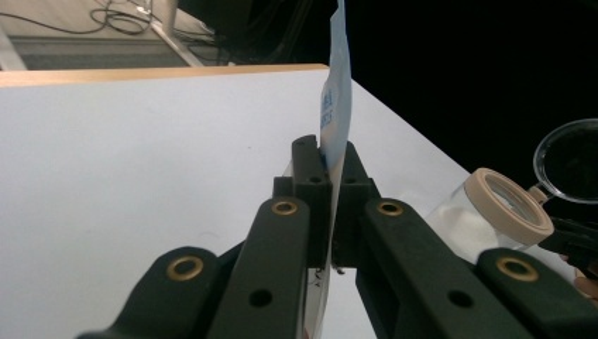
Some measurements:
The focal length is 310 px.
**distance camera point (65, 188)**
Depth: 8.2in.

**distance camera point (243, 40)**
Depth: 70.8in.

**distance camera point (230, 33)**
Depth: 71.8in.

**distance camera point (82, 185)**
Depth: 8.5in.

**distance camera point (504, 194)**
Depth: 12.3in.

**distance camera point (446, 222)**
Depth: 12.0in.

